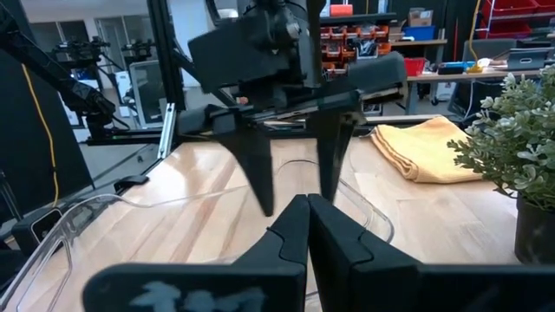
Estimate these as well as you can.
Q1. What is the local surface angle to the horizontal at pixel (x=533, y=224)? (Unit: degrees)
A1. 73

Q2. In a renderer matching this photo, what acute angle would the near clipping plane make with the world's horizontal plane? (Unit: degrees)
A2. 68

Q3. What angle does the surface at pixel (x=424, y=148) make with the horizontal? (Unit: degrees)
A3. 5

